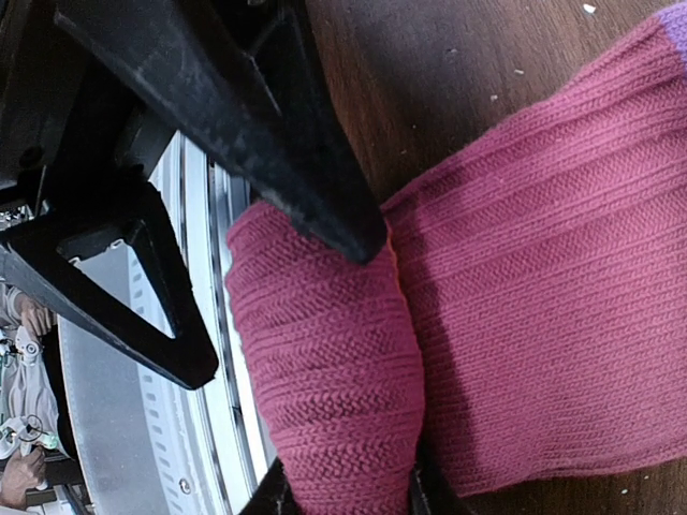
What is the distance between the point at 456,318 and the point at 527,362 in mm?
19

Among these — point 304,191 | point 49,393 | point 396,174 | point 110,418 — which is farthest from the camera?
point 49,393

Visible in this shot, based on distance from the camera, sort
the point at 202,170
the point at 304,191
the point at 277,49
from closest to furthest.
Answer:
the point at 304,191 → the point at 277,49 → the point at 202,170

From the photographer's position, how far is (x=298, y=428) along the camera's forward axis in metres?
0.066

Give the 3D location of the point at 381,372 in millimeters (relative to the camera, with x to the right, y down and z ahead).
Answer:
(6, 23, 68)

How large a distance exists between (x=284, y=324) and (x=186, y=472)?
0.166 meters

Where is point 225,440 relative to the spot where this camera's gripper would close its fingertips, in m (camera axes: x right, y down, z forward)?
(-0.059, 0.032, 0.058)

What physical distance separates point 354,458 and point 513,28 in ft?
0.367

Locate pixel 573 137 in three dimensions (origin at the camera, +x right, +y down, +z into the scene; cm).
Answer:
(4.6, -2.4, 6.3)

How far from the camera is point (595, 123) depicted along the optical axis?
0.060 m

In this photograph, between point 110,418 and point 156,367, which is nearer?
point 156,367

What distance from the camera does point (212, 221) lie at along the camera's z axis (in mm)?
162

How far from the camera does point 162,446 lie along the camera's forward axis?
0.616ft

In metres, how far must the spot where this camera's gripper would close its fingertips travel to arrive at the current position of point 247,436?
0.070

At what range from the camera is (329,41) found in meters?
0.121

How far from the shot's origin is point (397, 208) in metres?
0.088

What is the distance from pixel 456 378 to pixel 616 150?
0.060m

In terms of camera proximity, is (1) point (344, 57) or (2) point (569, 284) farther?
(1) point (344, 57)

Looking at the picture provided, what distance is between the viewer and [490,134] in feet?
0.239

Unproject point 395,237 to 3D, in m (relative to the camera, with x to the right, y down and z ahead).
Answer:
(0.011, -0.004, 0.087)

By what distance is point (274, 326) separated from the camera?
0.243ft

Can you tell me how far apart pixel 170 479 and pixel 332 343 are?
0.669ft

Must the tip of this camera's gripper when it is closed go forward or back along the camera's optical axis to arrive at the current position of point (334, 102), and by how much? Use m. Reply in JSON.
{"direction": "forward", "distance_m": 0.026}

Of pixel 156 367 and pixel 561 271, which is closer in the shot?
pixel 561 271

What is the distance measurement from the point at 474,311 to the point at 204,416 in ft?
0.484

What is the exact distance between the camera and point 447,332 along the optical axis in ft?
0.256

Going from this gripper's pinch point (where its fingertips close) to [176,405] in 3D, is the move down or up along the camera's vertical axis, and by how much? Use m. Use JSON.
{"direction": "down", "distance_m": 0.028}
